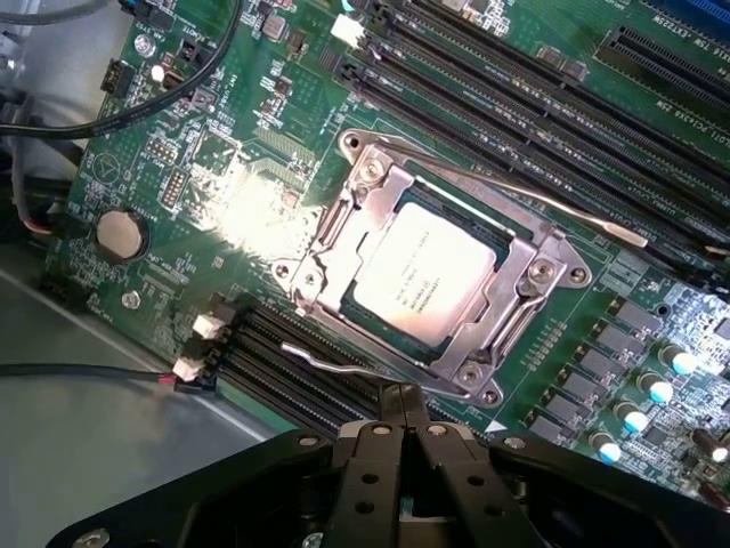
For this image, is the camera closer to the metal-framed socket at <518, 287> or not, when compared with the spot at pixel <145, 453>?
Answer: yes
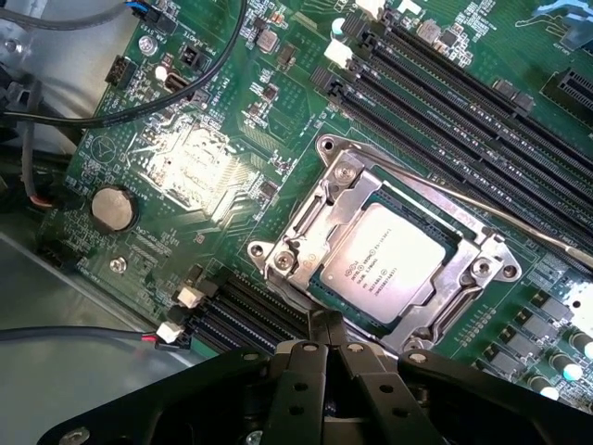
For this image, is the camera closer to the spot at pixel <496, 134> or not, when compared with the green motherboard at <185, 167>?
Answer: yes
